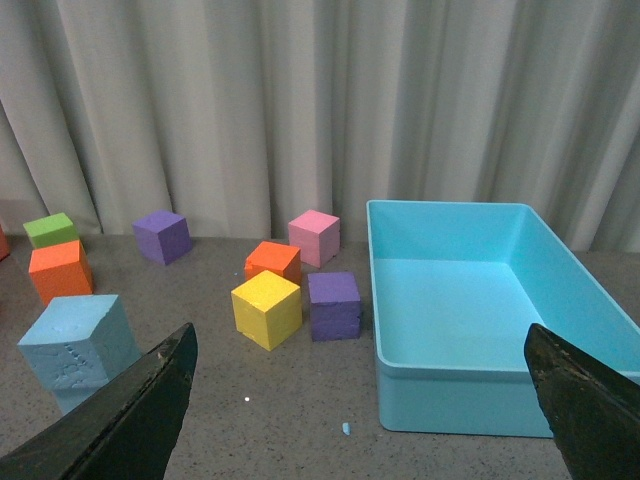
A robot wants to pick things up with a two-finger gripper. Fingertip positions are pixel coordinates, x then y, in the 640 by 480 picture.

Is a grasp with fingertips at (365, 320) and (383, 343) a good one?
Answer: No

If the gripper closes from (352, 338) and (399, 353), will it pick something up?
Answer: Yes

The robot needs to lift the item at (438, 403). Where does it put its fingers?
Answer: [[361, 348], [389, 352]]

